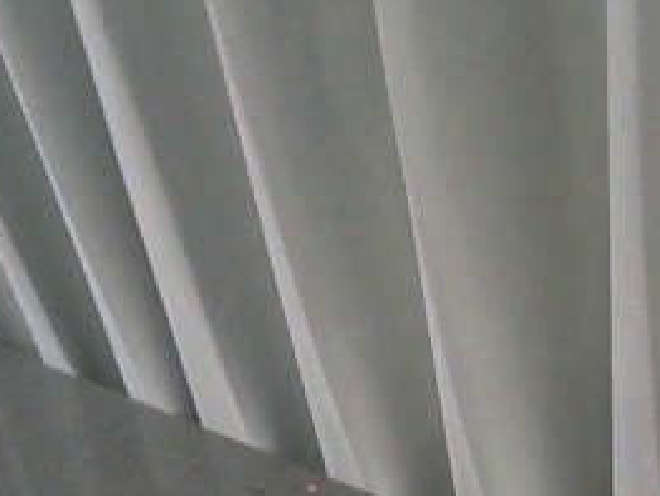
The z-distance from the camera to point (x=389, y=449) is 27.0 inches.
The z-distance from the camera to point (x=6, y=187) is 36.8 inches.
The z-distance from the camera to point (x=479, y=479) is 23.9 inches.
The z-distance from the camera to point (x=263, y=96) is 23.5 inches.
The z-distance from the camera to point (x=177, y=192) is 28.4 inches.
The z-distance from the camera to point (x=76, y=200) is 32.6 inches.
